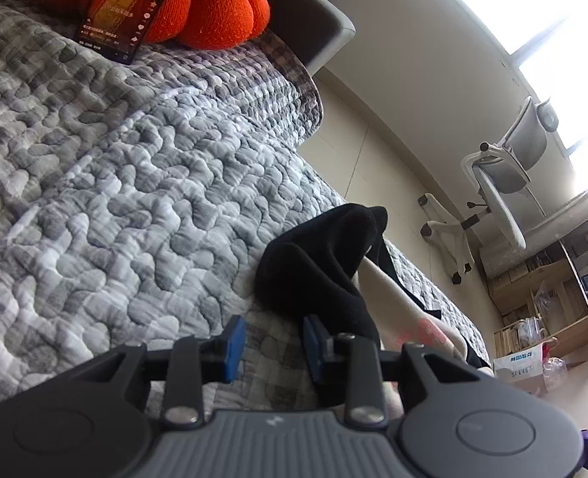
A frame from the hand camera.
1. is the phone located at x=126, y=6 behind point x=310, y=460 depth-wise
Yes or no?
Yes
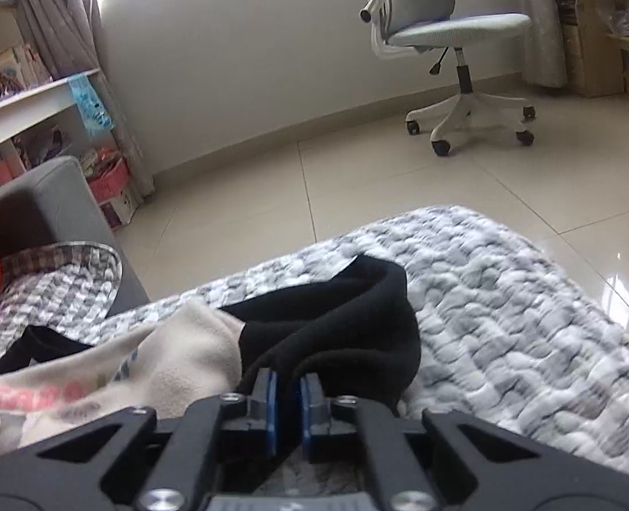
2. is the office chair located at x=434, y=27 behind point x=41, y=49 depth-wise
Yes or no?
No
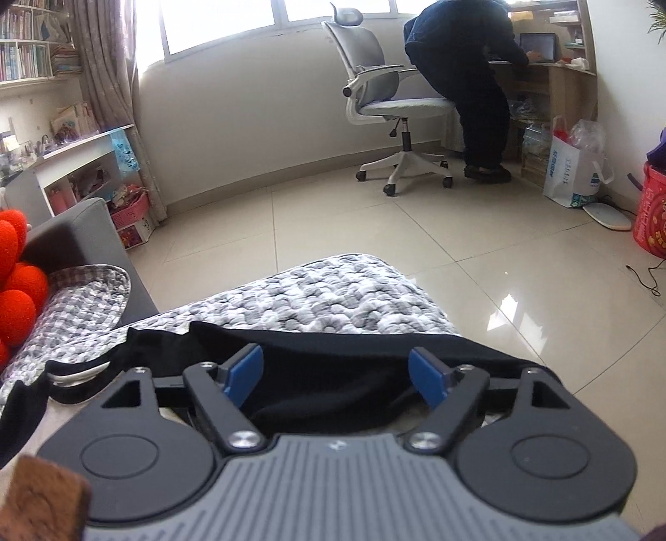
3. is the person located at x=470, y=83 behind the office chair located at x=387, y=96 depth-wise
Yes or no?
No
